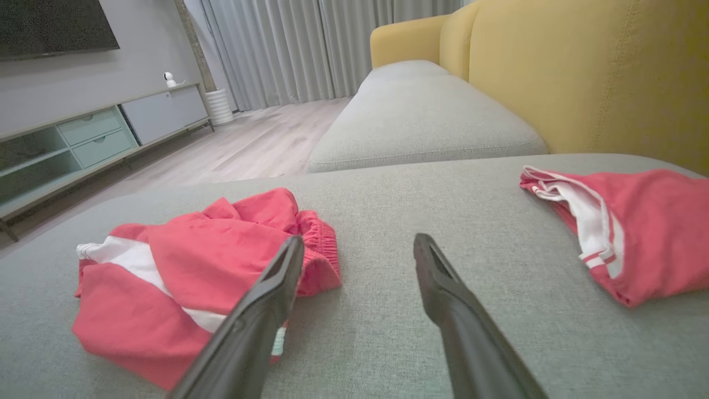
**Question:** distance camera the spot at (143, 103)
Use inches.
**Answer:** Approx. 80.7 in.

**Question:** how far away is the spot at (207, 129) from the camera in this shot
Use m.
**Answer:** Approx. 3.089 m.

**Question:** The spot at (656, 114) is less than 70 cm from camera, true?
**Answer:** Yep.

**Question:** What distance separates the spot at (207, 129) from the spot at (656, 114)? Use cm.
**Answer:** Approx. 355.5 cm.

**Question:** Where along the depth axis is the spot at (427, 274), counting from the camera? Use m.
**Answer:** Approx. 0.088 m.

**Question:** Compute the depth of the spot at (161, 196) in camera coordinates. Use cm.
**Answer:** Approx. 49.0 cm.

